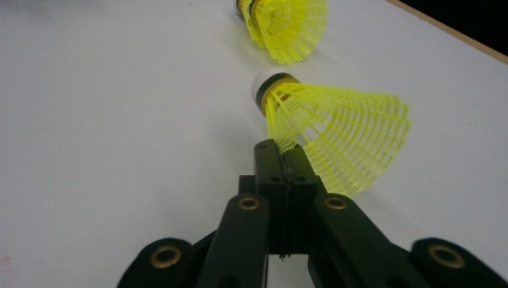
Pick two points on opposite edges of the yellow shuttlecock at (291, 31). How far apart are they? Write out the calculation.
Actual size: about 6.7 cm
Endpoints: (249, 31), (322, 31)
Size in the image = 322 - 249 = 73 px
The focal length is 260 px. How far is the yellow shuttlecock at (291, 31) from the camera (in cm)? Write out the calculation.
Distance = focal length * actual size / size in the image = 260 * 6.7 / 73 = 23.9 cm
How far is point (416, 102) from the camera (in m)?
0.234
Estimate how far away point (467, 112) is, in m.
0.238
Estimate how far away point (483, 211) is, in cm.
16.7
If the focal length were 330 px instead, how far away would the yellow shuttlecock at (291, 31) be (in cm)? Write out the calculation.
Distance = focal length * actual size / size in the image = 330 * 6.7 / 73 = 30.3 cm
